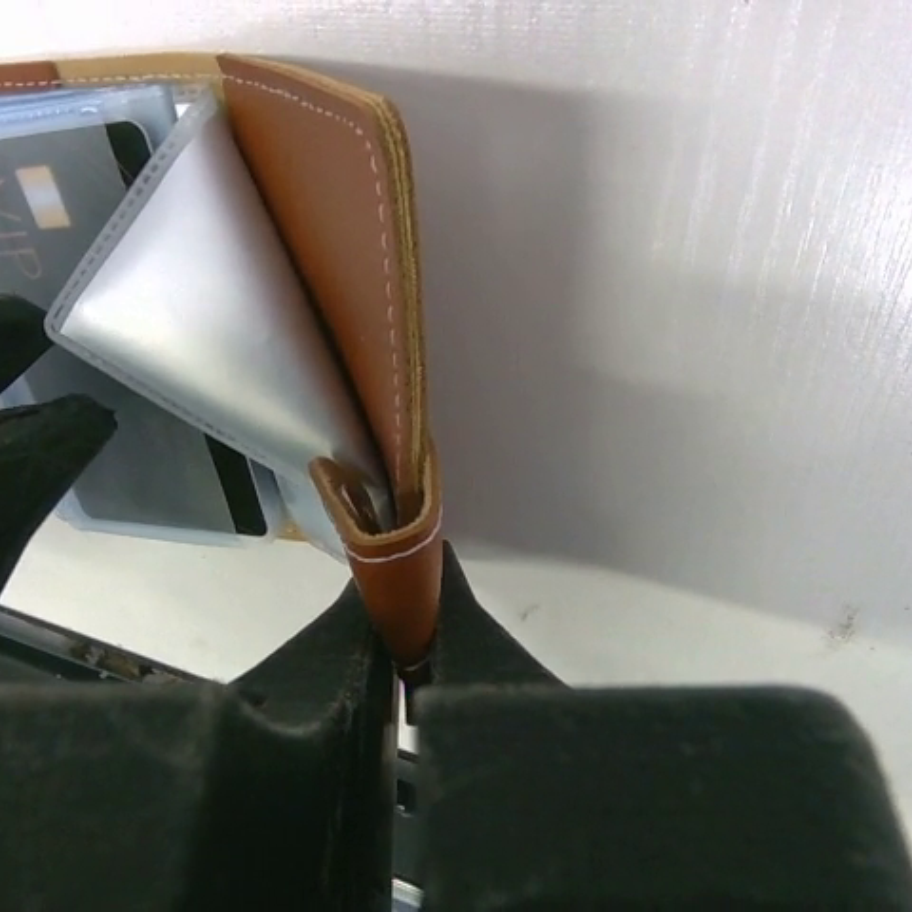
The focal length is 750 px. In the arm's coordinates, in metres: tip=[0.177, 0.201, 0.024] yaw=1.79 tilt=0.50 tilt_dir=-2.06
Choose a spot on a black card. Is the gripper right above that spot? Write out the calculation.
Black card: at (29, 200)
Where the gripper would land: (442, 519)
Offset right in the image ≈ -0.076 m
Offset up in the image ≈ 0.064 m
Image right, in the arm's axes = (cos(yaw), sin(yaw)) = (cos(1.79), sin(1.79)) = (-0.217, 0.976)
Image up, in the arm's axes = (-sin(yaw), cos(yaw)) = (-0.976, -0.217)
Move = offset right · image right + offset up · image up = -0.076 · (-0.217, 0.976) + 0.064 · (-0.976, -0.217) = (-0.046, -0.088) m
New position = tip + move = (0.177, 0.201) + (-0.046, -0.088) = (0.131, 0.113) m
Length of the move = √((-0.046)² + (-0.088)²) = 0.099 m
Lined up (within 0.02 m)? 0.099 ≥ 0.02, so no
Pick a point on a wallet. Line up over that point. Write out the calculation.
Wallet: at (320, 141)
Where the gripper would land: (442, 519)
Offset right in the image ≈ -0.008 m
Offset up in the image ≈ 0.079 m
Image right, in the arm's axes = (cos(yaw), sin(yaw)) = (cos(1.79), sin(1.79)) = (-0.217, 0.976)
Image up, in the arm's axes = (-sin(yaw), cos(yaw)) = (-0.976, -0.217)
Move = offset right · image right + offset up · image up = -0.008 · (-0.217, 0.976) + 0.079 · (-0.976, -0.217) = (-0.075, -0.025) m
New position = tip + move = (0.177, 0.201) + (-0.075, -0.025) = (0.102, 0.176) m
Length of the move = √((-0.075)² + (-0.025)²) = 0.079 m
Lined up already (within 0.02 m)? 0.079 ≥ 0.02, so no
